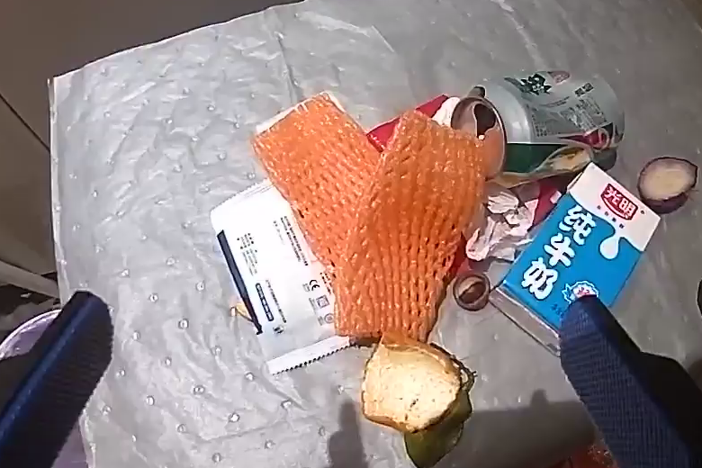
Left/right direction to push the white packet at column 265, row 279 to the dented drink can at column 553, row 112: right.
Carrying the blue milk carton at column 580, row 252 to the grey cover at column 166, row 153 means a horizontal move to the left in the frame.
Looking at the image, the white packet at column 265, row 279 is positioned relative to the grey cover at column 166, row 153 in this vertical direction: down.
The vertical direction in the picture that takes the dented drink can at column 553, row 112 to the blue milk carton at column 580, row 252 is down.
